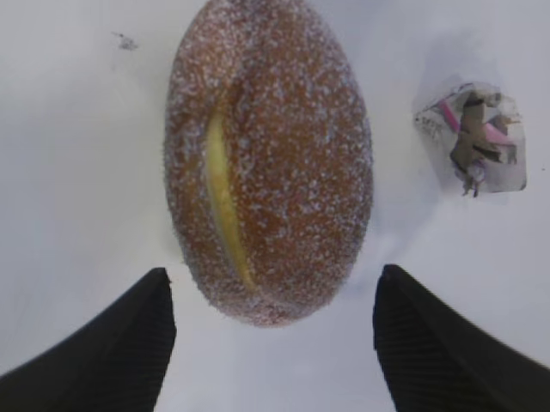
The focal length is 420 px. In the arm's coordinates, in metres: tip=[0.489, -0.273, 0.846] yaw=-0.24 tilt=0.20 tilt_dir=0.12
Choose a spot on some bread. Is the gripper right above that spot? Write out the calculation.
Bread: at (268, 159)
Where the gripper would land: (271, 278)
Offset right in the image ≈ -0.002 m
Offset up in the image ≈ 0.037 m
Image right, in the arm's axes = (cos(yaw), sin(yaw)) = (cos(-0.24), sin(-0.24)) = (0.971, -0.238)
Image up, in the arm's axes = (-sin(yaw), cos(yaw)) = (0.238, 0.971)
Move = offset right × image right + offset up × image up = -0.002 × (0.971, -0.238) + 0.037 × (0.238, 0.971) = (0.007, 0.036) m
Target = tip + move = (0.489, -0.273) + (0.007, 0.036) = (0.496, -0.237) m
Distance to move = √(0.007² + 0.036²) = 0.037 m
Lined up (within 0.02 m)? 0.037 ≥ 0.02, so no
